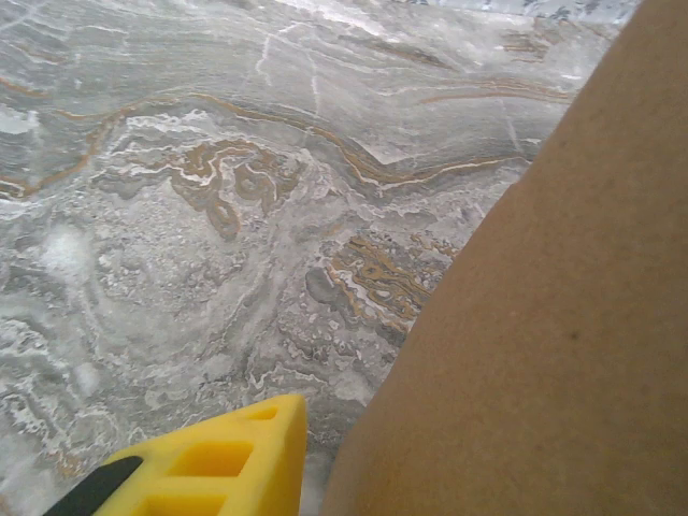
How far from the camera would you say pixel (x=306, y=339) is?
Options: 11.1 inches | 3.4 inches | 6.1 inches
6.1 inches
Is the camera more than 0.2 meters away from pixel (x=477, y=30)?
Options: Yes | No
Yes
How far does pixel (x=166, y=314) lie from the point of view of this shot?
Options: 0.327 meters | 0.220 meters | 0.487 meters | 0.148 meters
0.148 meters
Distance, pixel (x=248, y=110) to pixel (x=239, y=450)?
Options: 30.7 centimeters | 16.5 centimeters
16.5 centimeters
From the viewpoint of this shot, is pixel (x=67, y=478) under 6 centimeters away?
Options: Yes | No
No
